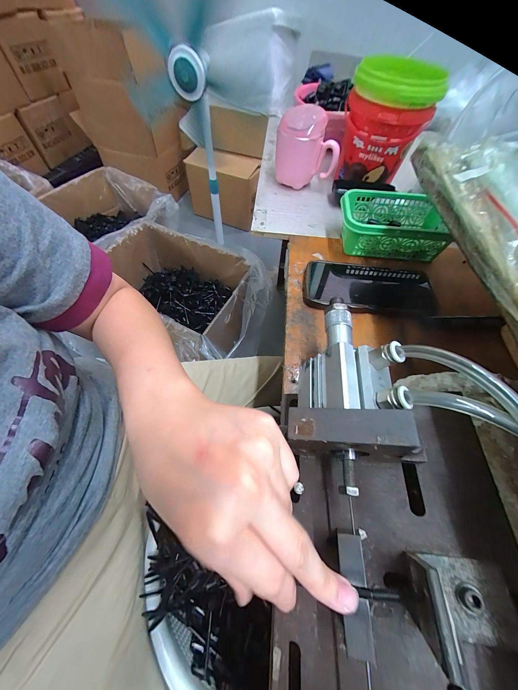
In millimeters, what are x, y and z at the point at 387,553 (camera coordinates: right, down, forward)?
(85, 137, 160)

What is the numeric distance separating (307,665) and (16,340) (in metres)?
0.278

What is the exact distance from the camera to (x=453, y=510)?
16.3 cm

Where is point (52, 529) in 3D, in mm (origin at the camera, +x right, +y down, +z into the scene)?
(-188, 168, 221)

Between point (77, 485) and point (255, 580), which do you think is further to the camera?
point (77, 485)

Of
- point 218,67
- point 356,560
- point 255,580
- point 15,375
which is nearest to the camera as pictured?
point 255,580

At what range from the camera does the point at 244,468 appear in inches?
4.24

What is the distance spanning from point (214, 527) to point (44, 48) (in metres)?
2.543

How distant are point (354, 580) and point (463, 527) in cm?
8.4

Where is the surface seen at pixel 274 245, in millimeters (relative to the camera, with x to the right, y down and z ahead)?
(88, -566, 1374)

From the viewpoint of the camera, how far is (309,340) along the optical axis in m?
0.289

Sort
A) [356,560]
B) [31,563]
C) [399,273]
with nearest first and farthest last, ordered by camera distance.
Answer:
[356,560] → [31,563] → [399,273]

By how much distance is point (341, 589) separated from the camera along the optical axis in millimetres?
128

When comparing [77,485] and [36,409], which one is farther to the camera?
[77,485]

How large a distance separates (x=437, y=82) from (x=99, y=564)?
0.745m

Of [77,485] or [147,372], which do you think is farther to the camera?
[77,485]

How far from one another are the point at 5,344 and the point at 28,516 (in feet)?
0.452

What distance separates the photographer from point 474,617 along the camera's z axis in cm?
13.4

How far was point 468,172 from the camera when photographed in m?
0.222

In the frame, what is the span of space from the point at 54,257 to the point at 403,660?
1.141 ft

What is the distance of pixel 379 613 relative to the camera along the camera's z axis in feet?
0.482

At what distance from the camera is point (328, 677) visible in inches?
5.50

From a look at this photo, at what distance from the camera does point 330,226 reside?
1.335 ft
